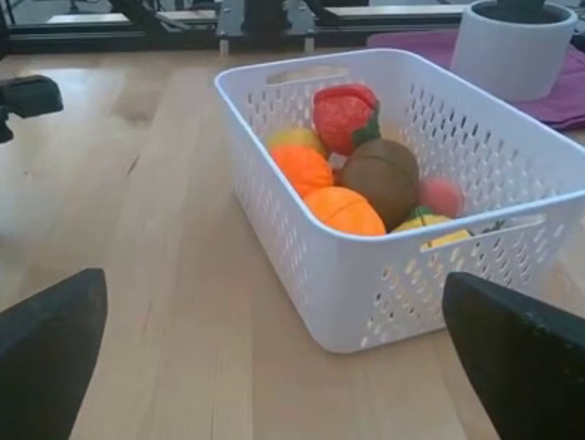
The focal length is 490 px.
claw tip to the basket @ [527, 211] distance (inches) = 6.0
